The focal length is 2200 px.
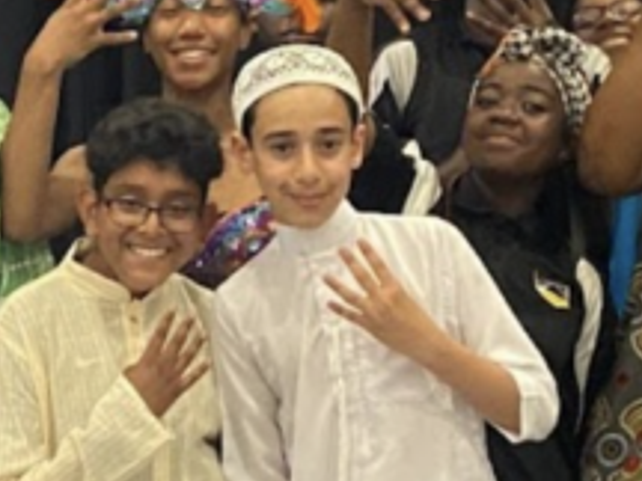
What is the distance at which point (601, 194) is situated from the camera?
261 centimetres

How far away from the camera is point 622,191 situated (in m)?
2.57

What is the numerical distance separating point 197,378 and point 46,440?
0.59ft

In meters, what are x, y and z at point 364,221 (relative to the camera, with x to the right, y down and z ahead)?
(0.05, -0.02, 2.43)

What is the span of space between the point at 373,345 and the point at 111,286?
291mm

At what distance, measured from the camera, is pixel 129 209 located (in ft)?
7.60

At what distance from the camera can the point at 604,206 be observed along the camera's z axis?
106 inches

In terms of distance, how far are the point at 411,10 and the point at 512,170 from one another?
317 millimetres

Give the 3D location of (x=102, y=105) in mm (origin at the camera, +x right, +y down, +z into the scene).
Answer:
(-383, -237, 3839)

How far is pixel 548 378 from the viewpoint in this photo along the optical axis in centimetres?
239

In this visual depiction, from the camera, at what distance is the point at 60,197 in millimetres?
2529

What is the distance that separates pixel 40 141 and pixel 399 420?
523mm

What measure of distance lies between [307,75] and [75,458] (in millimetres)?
476

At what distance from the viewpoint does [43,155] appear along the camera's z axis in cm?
252

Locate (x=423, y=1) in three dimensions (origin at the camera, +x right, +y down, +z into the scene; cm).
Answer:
(13, -30, 280)

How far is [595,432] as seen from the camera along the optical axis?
8.54ft

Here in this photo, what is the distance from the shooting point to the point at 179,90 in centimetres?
260

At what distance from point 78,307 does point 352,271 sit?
0.99ft
